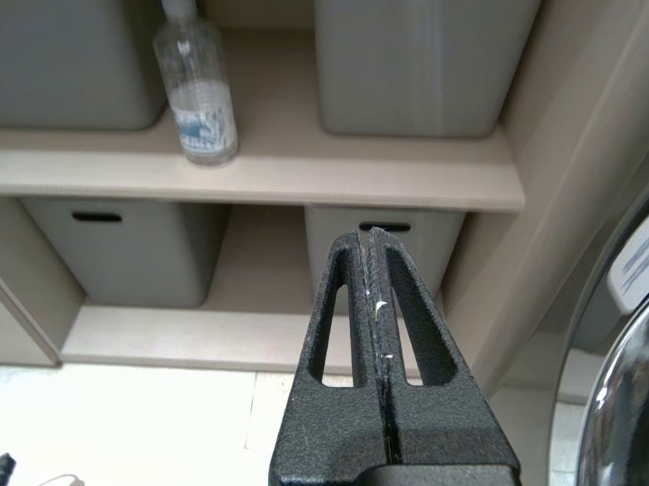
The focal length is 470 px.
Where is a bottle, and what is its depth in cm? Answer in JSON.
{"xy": [189, 41], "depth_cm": 48.4}
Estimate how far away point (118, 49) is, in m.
0.540
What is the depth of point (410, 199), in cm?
56.1
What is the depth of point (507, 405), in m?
0.598
